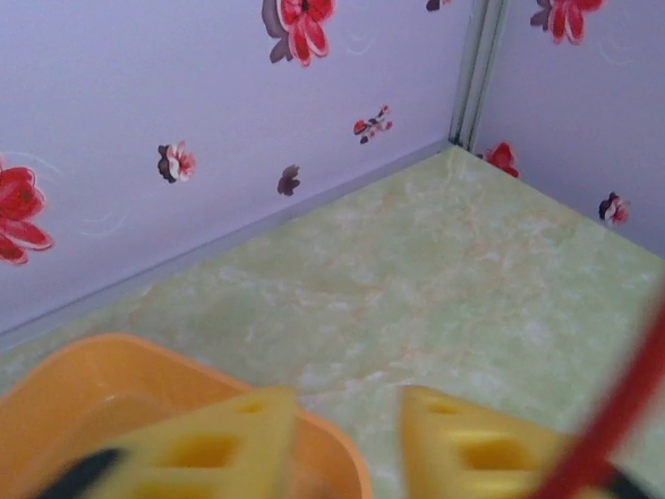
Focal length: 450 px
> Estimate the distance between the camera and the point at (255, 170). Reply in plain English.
The range from the camera to the point at (255, 170) is 20.1 in.
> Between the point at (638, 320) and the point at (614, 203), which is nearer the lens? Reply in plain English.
Out of the point at (614, 203) and the point at (638, 320), closest to the camera is the point at (638, 320).
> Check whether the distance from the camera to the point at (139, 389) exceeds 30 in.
no
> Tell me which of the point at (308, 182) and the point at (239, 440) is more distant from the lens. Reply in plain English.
For the point at (308, 182) versus the point at (239, 440), the deeper object is the point at (308, 182).
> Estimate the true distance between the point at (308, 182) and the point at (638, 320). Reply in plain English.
A straight line from the point at (308, 182) to the point at (638, 320) would be 15.3 in long.
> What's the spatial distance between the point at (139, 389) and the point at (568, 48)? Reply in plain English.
The real-world distance between the point at (139, 389) and the point at (568, 48) is approximately 23.5 in.
